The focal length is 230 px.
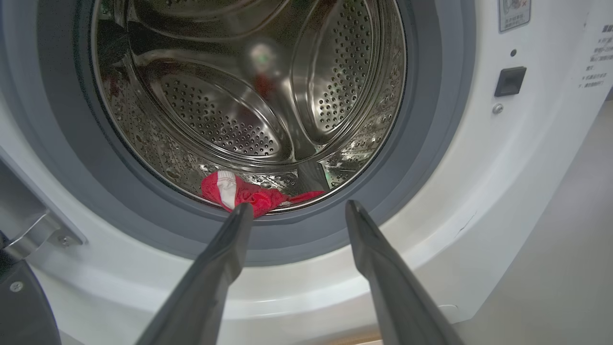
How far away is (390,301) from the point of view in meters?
0.06

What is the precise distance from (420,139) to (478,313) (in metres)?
0.48

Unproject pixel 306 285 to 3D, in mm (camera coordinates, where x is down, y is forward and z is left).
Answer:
(131, 305, 0)

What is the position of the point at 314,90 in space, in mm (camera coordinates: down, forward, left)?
(-205, 508, -16)

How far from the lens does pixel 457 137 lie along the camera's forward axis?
0.696 ft

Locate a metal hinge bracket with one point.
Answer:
[33, 229]

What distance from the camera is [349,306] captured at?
0.32 m

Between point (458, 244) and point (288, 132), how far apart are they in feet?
1.34

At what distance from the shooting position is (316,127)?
1.846ft

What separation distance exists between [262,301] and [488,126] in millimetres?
318

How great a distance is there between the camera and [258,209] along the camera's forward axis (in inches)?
11.98

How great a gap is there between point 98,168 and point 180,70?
0.35 metres

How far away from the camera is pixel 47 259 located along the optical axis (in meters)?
0.20

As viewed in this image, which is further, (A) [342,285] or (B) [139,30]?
(B) [139,30]

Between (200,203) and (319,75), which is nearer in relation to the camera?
(200,203)

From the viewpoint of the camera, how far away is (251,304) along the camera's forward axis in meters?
0.30

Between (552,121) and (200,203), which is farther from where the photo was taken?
(200,203)

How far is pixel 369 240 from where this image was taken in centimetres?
8.2
